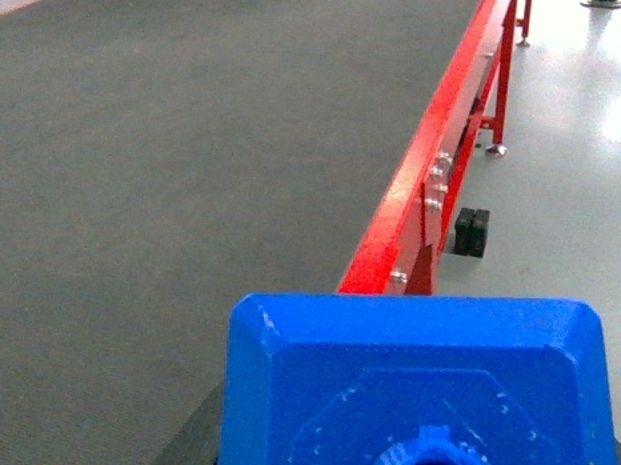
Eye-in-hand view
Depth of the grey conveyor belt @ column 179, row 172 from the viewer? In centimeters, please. approximately 68.5 cm
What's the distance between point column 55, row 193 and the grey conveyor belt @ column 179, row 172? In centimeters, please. approximately 15.0 cm
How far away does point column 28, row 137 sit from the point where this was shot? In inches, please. approximately 32.4 in
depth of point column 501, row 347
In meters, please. approximately 0.060 m
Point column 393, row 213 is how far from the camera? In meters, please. approximately 0.549 m
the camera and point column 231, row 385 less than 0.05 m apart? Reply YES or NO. NO
